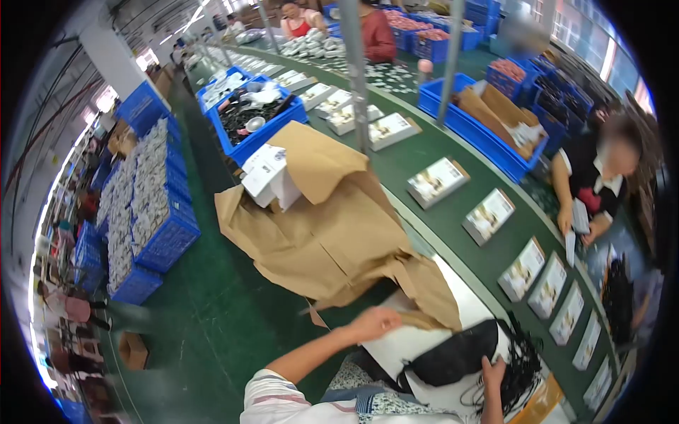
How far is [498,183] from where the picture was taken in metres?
0.865

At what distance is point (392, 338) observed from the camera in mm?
522

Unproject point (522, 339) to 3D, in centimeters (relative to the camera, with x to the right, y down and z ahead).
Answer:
(60.8, 39.9, 43.7)

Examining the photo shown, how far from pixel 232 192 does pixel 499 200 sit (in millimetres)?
969

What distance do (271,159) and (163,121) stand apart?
406.2 centimetres

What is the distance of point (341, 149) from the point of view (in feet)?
2.051

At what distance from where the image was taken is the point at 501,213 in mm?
594

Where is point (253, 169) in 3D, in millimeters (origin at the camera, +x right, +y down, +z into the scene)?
(-288, -171, 691)

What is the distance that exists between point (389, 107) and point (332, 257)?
82.4cm

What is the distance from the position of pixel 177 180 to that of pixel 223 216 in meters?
2.072

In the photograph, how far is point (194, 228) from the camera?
1.901m

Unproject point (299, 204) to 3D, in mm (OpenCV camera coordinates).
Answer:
(-145, -54, 808)

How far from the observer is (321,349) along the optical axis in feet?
1.253

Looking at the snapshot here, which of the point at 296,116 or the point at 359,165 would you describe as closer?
the point at 359,165

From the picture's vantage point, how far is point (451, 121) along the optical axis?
0.789 metres

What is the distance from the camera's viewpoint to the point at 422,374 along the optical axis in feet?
1.527

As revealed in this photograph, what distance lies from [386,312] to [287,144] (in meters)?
0.597

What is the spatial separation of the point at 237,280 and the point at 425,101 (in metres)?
1.858

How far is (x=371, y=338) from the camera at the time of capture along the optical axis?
1.400 feet
